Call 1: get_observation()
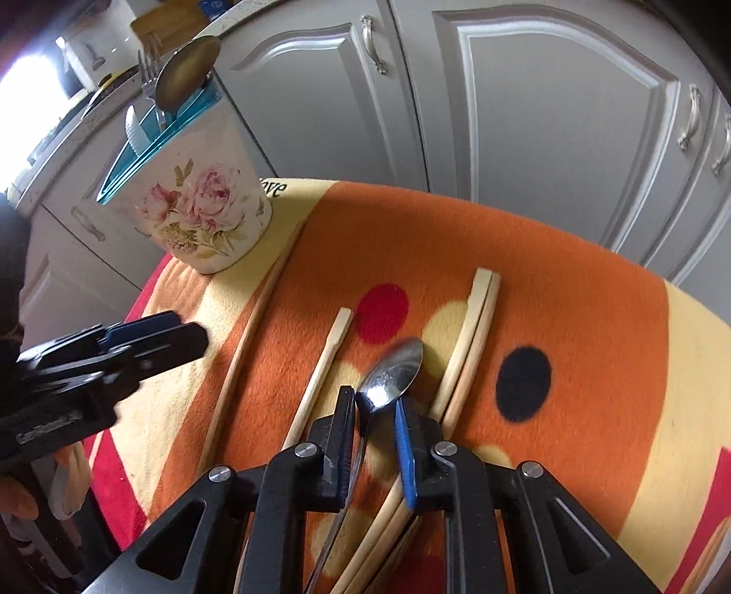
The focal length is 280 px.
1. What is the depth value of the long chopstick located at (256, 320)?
16.6 centimeters
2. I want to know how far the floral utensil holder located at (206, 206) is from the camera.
14.9 centimeters
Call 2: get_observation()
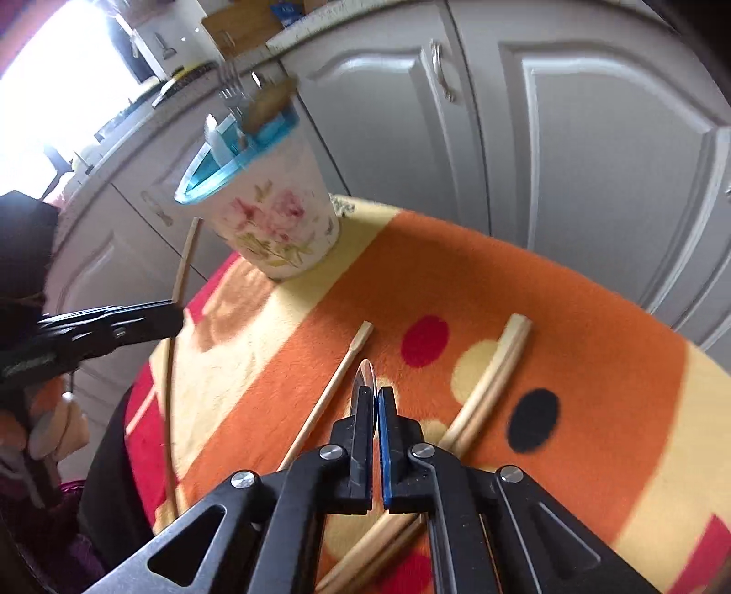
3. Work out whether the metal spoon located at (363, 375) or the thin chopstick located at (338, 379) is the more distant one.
The thin chopstick
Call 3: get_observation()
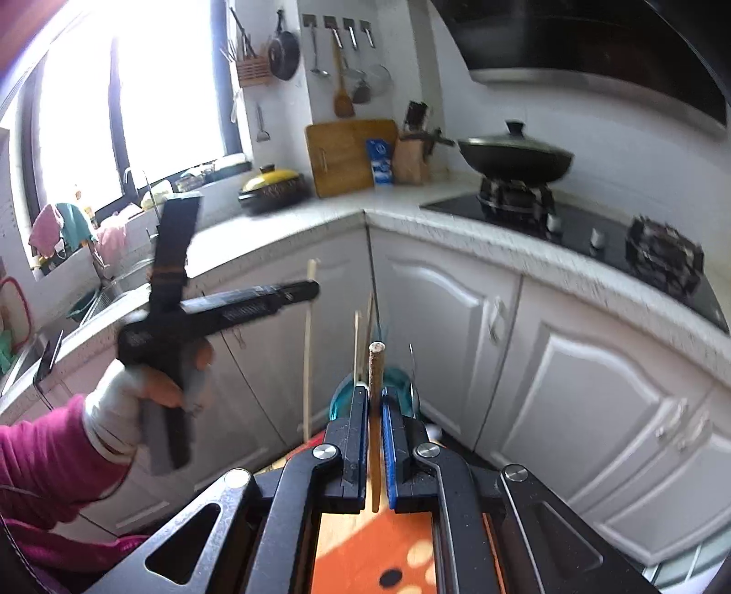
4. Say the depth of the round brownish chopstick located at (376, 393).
11.6 centimeters
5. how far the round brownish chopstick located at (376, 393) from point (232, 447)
86.8 centimeters
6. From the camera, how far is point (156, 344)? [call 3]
13.9 centimeters
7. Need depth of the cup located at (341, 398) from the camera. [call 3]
39.0 centimeters
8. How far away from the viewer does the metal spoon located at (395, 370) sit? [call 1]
12.1 centimeters
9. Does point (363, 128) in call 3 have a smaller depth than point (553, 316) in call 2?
No
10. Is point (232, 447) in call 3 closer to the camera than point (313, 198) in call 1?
No
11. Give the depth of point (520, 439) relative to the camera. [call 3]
63.0 centimeters
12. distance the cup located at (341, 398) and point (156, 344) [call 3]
28.3 centimeters
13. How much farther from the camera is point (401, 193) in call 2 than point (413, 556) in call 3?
35.0 centimeters
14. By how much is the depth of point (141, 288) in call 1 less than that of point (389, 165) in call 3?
45.0 centimeters
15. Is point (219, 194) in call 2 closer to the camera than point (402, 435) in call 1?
No
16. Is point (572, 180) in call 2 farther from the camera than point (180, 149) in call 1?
Yes
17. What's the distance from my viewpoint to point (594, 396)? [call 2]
11.3 centimeters
